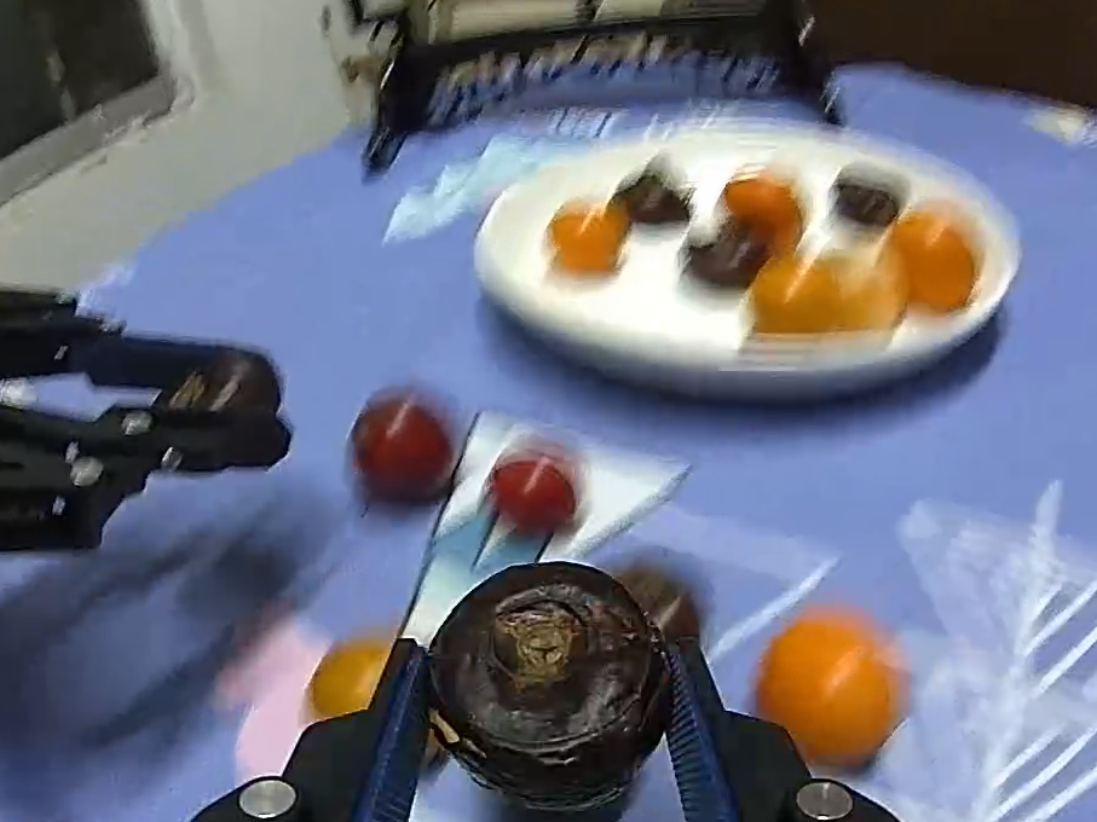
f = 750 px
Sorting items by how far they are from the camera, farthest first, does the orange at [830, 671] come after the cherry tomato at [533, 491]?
yes

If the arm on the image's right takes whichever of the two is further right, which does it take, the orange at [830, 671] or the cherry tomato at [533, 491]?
the orange

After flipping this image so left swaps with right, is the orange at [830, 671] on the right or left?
left

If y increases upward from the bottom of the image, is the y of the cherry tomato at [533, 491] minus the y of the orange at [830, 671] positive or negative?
positive

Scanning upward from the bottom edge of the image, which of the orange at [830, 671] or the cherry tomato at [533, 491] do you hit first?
the orange

